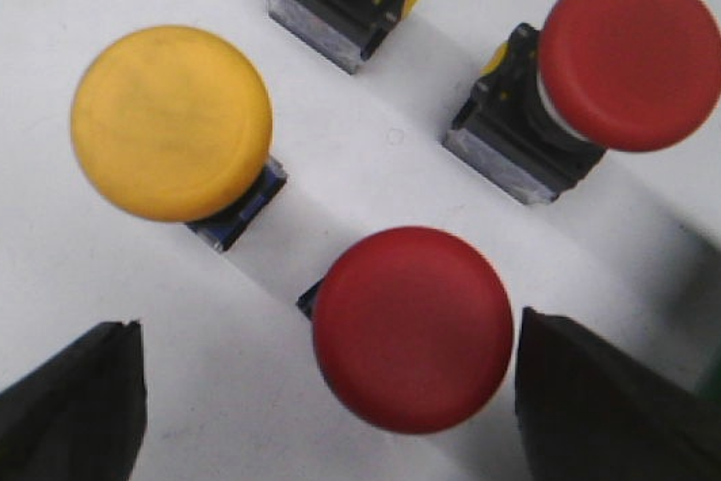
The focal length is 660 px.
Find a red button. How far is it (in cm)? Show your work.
Location: (411, 313)
Opposite edges: (413, 228), (413, 432)
Size in pixels = 432 - 228 = 204 px
Actual size ≈ 3.8 cm
Depth = focal length × actual size / size in pixels = 660 × 3.8 / 204 = 12.3 cm
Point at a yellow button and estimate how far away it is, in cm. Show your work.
Location: (172, 106)
Opposite edges: (72, 123), (271, 123)
Size in pixels = 271 - 72 = 199 px
Actual size ≈ 3.7 cm
Depth = focal length × actual size / size in pixels = 660 × 3.7 / 199 = 12.3 cm
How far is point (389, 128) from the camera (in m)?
0.206
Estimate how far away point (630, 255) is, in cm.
20.7
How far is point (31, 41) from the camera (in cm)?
20.0
